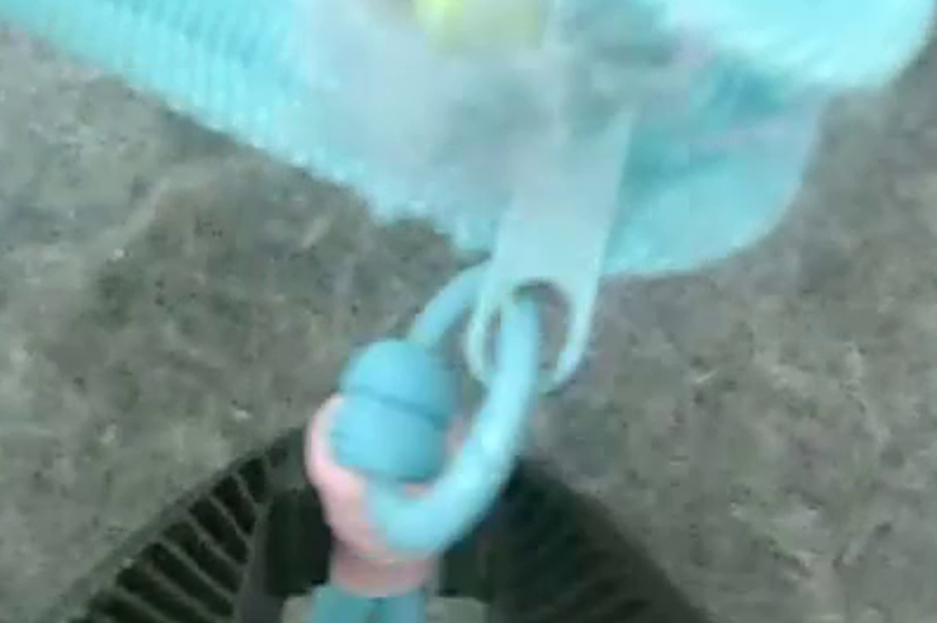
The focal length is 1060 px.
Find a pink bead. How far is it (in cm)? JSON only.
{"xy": [364, 567], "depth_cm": 12.4}
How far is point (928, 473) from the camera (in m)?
0.17
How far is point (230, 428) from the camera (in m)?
0.17
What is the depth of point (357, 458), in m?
0.12
